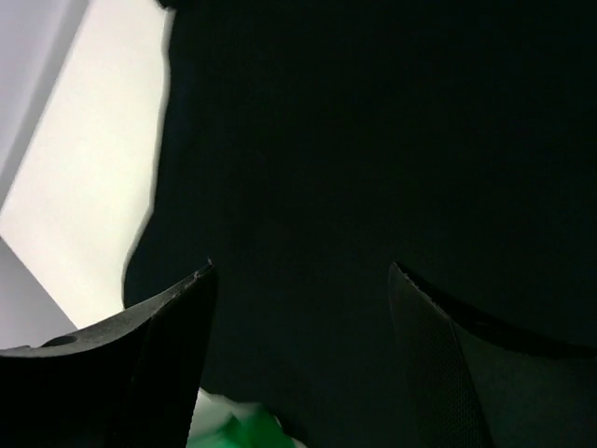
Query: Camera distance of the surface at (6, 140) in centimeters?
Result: Roughly 39.7 centimeters from the viewpoint.
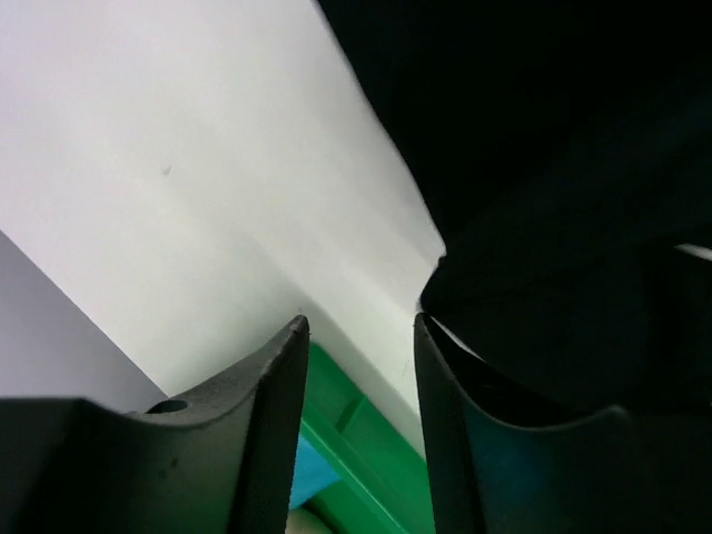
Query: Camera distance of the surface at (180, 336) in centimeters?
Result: Roughly 34.8 centimeters from the viewpoint.
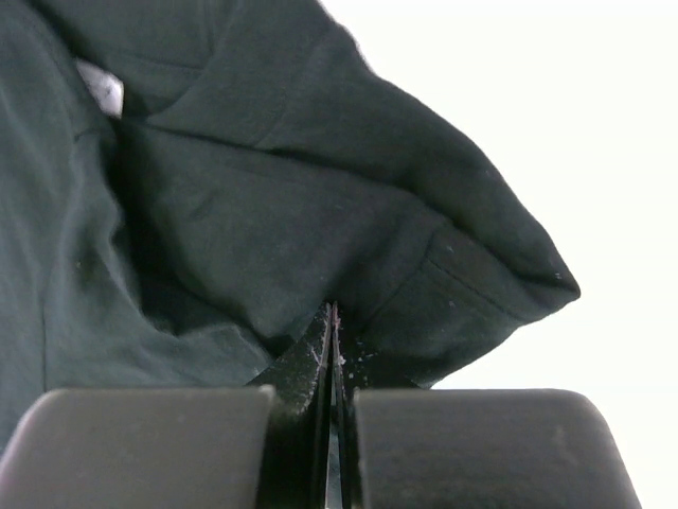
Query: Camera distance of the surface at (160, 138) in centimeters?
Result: Roughly 14.9 centimeters from the viewpoint.
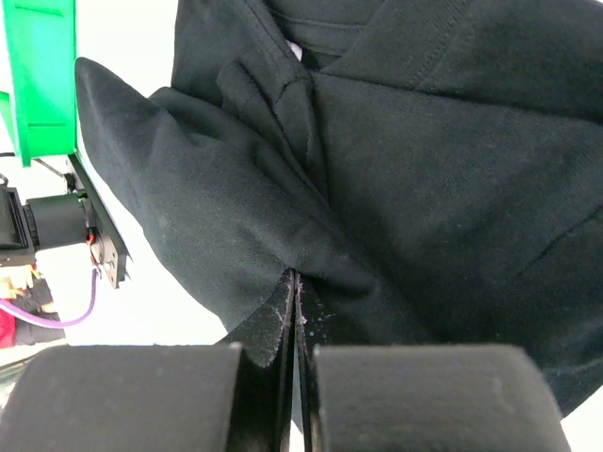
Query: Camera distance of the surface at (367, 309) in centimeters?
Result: Roughly 12.3 centimeters from the viewpoint.
